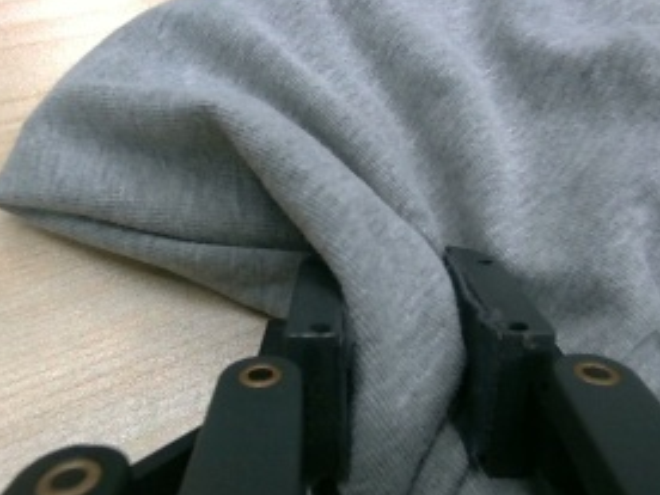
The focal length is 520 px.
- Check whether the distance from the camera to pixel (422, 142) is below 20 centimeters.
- Yep.
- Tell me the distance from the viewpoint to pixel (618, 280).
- Pixel (618, 280) appears at a camera distance of 9.4 centimeters.
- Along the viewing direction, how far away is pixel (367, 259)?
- Pixel (367, 259) lies at roughly 8.6 centimeters from the camera.
